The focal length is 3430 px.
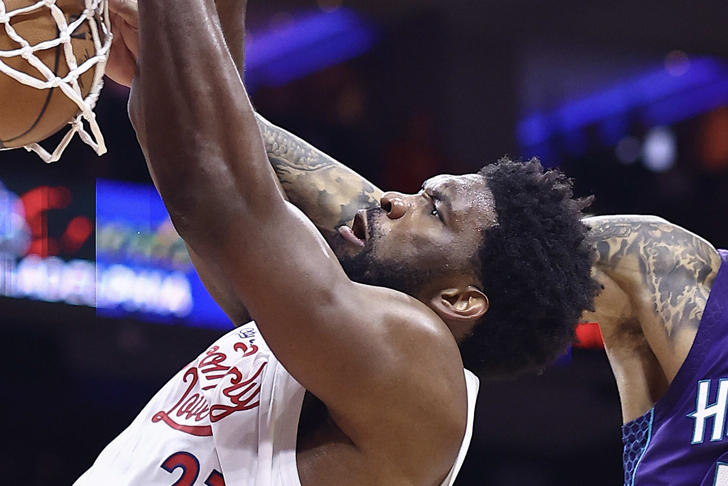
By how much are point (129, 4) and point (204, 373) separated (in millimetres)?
705

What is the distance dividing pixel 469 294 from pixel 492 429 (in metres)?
18.2

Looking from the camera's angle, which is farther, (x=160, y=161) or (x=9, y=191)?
(x=9, y=191)

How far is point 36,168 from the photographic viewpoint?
1976cm

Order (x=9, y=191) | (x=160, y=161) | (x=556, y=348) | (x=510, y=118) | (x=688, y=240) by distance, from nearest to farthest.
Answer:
(x=160, y=161)
(x=556, y=348)
(x=688, y=240)
(x=9, y=191)
(x=510, y=118)

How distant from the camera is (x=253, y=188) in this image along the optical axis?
4525mm

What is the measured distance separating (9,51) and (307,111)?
56.9 ft

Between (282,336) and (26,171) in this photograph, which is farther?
(26,171)

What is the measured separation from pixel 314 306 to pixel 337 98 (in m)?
18.5

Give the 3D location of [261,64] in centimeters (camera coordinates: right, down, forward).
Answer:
(-76, -132, 2552)

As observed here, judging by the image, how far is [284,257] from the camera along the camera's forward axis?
454cm

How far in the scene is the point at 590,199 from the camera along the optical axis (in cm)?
627

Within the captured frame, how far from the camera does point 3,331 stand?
1996cm

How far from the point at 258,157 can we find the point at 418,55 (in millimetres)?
19599

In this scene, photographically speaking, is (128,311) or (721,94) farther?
(721,94)

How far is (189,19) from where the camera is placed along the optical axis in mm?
4484

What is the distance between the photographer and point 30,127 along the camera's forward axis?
5.54 meters

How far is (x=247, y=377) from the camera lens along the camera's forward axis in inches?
203

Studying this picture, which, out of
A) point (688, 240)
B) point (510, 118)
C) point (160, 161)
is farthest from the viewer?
point (510, 118)

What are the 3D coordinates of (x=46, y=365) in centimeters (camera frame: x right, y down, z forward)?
(-188, 73, 2030)

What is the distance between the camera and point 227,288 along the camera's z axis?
17.9 feet

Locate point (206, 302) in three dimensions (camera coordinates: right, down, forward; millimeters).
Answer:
(-939, 353, 20388)

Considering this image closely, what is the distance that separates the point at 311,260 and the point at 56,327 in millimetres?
15724
